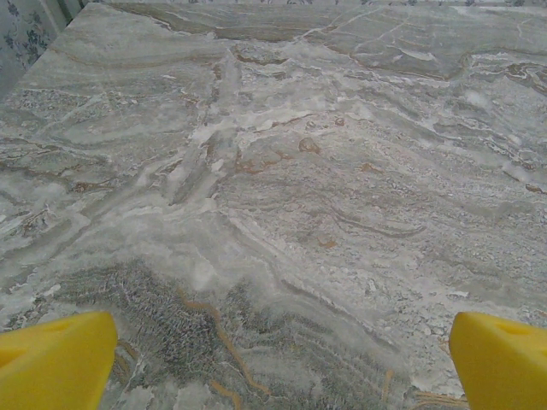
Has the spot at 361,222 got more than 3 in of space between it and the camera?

Yep.

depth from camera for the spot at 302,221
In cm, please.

Roughly 18.6 cm.

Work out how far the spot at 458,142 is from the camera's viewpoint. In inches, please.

Roughly 8.8 in.

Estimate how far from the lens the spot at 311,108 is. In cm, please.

Roughly 24.8 cm.

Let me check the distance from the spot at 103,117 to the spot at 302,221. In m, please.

Roughly 0.169 m.

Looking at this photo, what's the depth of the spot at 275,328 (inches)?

Roughly 5.9 in.

